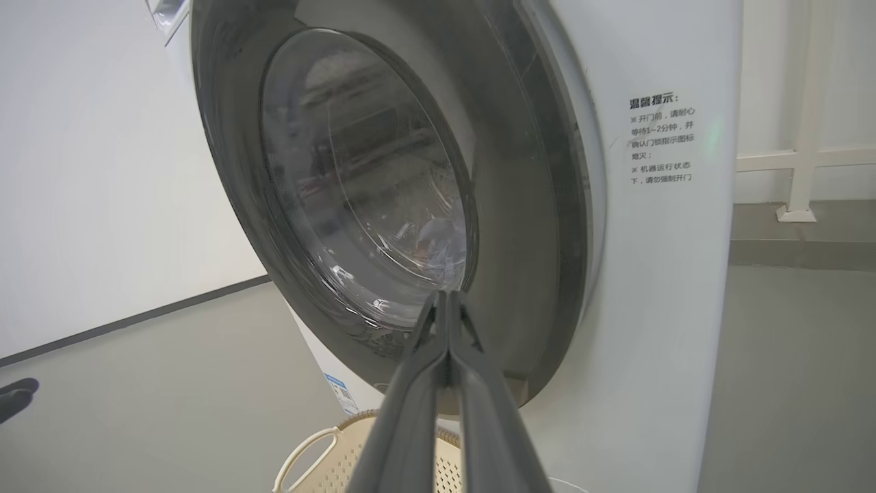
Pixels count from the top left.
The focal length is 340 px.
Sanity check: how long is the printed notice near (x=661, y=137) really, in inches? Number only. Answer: 1.7
